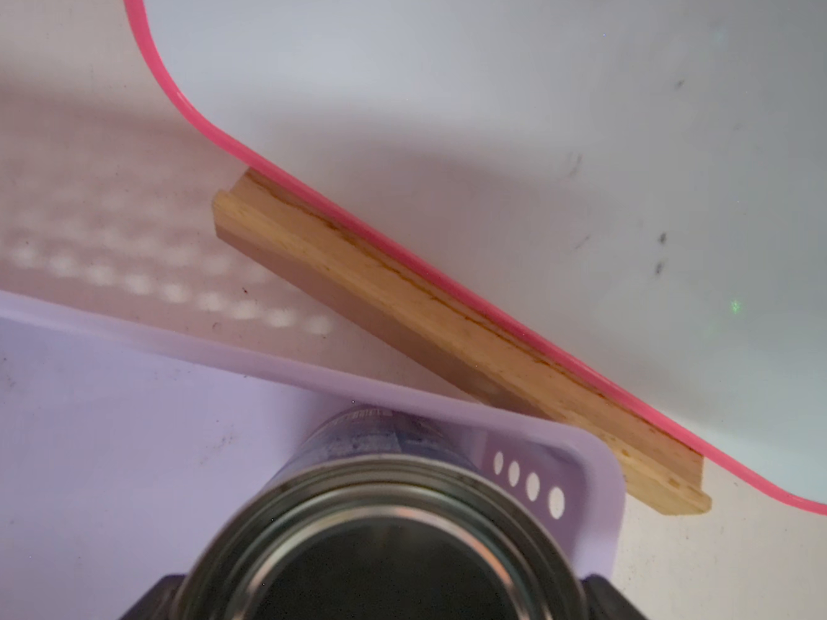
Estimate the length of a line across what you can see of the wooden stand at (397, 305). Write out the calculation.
True size ≈ 18.9 cm
Opposite edges: (218, 193), (711, 501)
Size in pixels = √((711 − 218)² + (501 − 193)²) = 581 px
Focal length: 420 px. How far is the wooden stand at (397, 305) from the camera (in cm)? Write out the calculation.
Depth = focal length × true size ÷ size in pixels = 420 × 18.9 ÷ 581 = 13.7 cm
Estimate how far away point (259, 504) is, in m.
0.075
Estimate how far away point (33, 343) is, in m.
0.182
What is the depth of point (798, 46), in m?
0.064
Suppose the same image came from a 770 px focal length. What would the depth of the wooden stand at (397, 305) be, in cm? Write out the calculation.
Depth = focal length × true size ÷ size in pixels = 770 × 18.9 ÷ 581 = 25.0 cm
